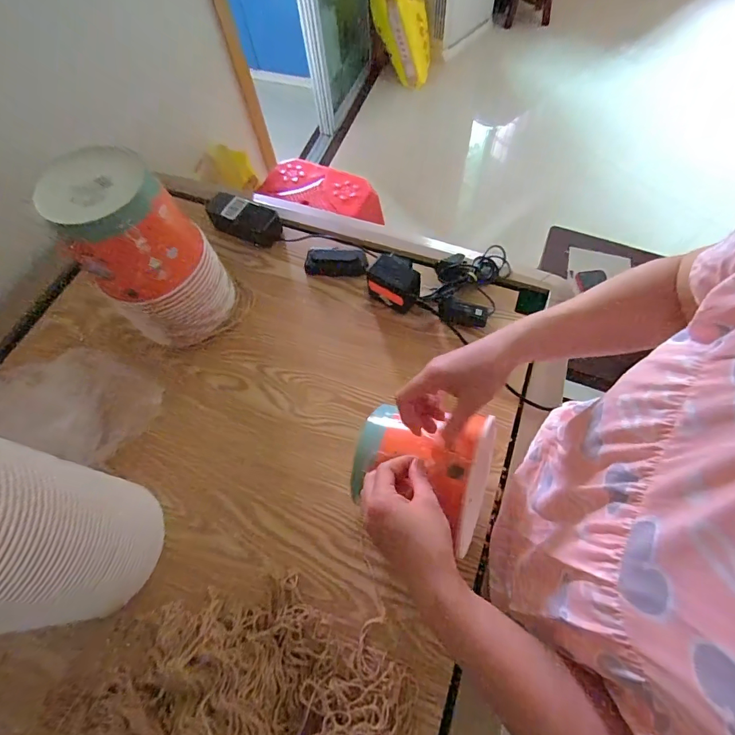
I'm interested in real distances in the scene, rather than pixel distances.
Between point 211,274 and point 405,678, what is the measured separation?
574mm

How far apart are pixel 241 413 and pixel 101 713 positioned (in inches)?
13.74

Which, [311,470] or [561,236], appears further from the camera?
[561,236]

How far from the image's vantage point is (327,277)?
2.392ft

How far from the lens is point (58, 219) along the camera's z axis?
0.475 metres

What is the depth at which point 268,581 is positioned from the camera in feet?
1.704

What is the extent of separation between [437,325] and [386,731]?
505 millimetres

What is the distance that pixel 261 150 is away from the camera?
1.403m

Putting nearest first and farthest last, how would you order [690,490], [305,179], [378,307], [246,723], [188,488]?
[690,490]
[246,723]
[188,488]
[378,307]
[305,179]

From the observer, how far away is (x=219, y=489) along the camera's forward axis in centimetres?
58.1

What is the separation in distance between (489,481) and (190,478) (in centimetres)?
41.0

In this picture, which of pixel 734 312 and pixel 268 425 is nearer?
pixel 734 312

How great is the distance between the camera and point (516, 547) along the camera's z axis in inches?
18.21

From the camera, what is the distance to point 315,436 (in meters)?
0.611

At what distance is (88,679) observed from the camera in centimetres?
49.2

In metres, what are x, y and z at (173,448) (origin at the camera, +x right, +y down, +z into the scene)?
(-0.273, 0.112, 0.609)

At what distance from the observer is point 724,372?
0.833ft

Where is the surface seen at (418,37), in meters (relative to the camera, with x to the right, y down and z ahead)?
(0.241, -1.572, 1.945)

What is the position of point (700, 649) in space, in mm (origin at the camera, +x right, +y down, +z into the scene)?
(174, 147, 220)

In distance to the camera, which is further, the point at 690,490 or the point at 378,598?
the point at 378,598

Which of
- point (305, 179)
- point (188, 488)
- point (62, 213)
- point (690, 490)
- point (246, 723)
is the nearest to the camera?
point (690, 490)

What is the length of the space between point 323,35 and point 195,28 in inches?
41.40

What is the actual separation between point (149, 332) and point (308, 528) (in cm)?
40.4
